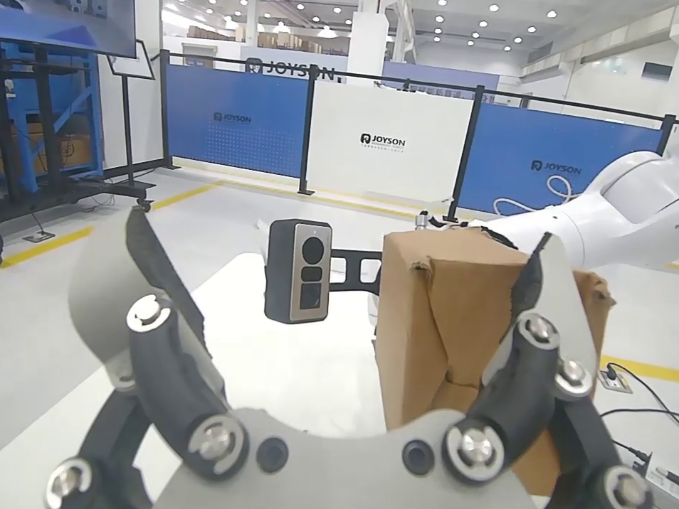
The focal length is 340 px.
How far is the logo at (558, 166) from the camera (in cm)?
265.2
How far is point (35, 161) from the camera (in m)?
2.202
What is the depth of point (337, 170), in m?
3.165
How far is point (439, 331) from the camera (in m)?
0.133
